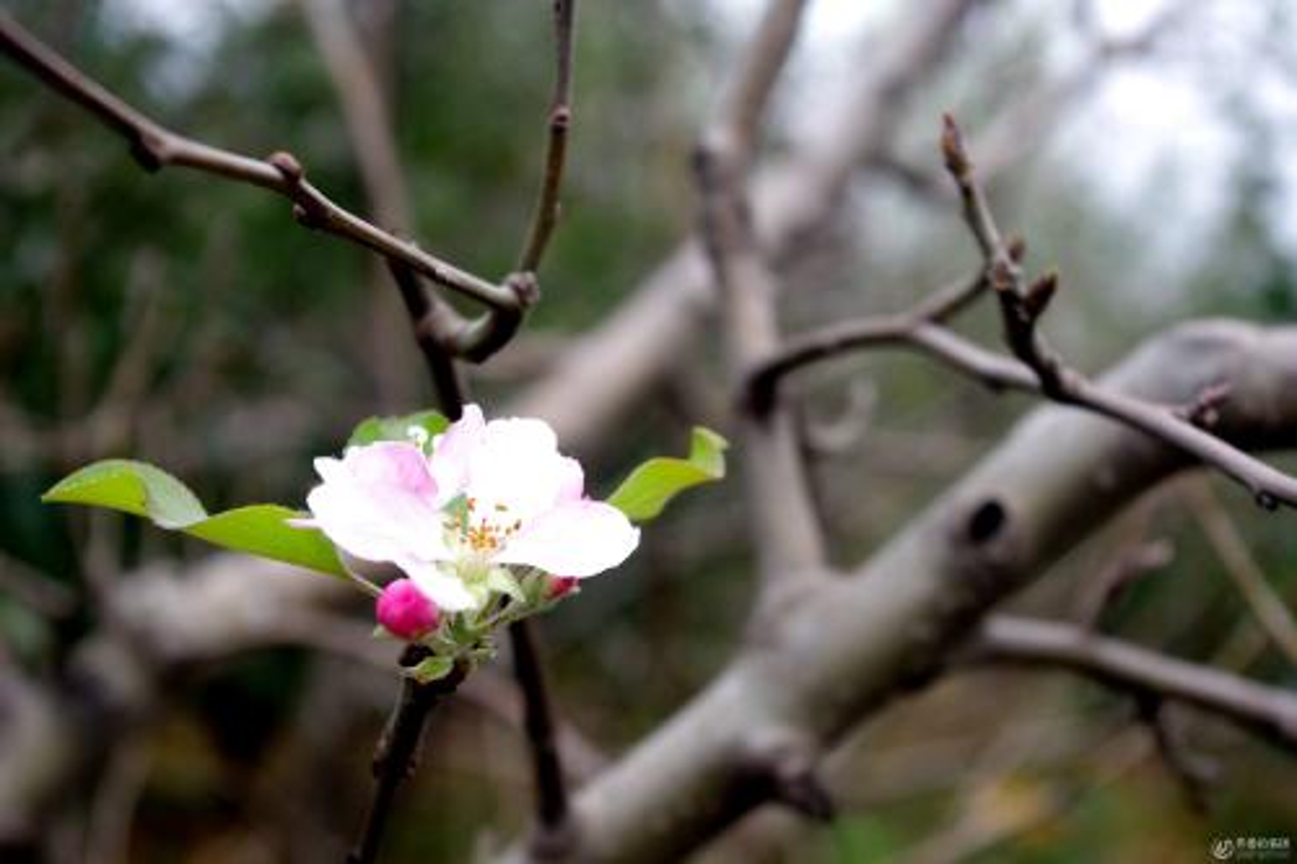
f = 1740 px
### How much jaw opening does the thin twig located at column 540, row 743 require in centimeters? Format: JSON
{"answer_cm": 0.5}

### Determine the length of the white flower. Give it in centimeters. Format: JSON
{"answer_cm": 4.3}

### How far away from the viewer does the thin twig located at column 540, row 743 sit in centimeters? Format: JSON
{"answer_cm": 32.6}

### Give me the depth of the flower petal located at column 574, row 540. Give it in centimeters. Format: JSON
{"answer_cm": 22.3}

